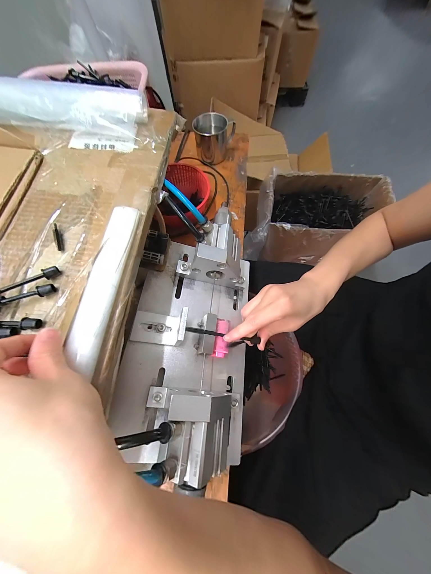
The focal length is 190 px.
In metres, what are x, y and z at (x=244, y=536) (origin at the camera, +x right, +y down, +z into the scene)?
(0.019, 0.160, 0.123)

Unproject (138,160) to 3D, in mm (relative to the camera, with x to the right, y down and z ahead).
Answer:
(-98, -162, 246)

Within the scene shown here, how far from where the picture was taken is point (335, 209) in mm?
764

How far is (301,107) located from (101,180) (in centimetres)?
245.0

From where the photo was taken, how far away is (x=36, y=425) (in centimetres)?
8.1

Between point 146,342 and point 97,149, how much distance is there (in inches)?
10.19

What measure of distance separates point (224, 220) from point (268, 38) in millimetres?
1312

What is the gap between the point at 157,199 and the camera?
0.230 meters

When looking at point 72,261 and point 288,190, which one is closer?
point 72,261

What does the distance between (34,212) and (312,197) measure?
36.99 inches

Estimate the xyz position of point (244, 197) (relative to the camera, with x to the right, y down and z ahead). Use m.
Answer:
(0.061, -0.191, 0.408)

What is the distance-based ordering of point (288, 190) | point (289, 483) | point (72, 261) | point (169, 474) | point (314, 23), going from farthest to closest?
point (314, 23)
point (288, 190)
point (289, 483)
point (72, 261)
point (169, 474)

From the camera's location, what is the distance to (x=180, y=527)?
0.096 meters

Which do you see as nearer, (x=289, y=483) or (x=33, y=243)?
(x=33, y=243)

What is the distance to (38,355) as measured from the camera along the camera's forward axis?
13.0 centimetres

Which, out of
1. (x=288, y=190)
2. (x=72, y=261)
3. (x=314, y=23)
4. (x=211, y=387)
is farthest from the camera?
(x=314, y=23)

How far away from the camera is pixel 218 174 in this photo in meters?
0.434

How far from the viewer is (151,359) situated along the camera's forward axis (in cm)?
23.7

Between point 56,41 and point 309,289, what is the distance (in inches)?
58.98

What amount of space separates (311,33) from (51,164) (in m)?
2.089

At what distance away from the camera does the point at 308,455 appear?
0.385 meters

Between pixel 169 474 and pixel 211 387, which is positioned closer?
pixel 169 474

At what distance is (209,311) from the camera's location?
282 mm
